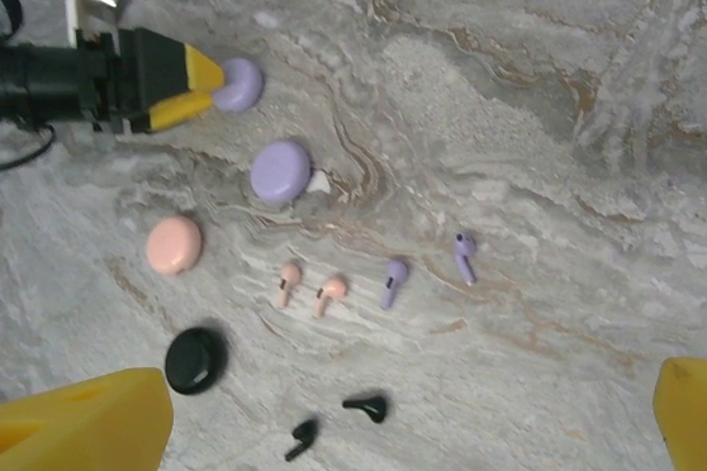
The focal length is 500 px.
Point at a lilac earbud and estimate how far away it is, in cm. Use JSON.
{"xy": [465, 246], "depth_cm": 31.0}
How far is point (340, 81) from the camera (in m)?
0.399
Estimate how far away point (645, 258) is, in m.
0.279
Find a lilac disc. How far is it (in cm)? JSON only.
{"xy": [280, 170], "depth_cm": 37.2}
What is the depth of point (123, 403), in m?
0.080
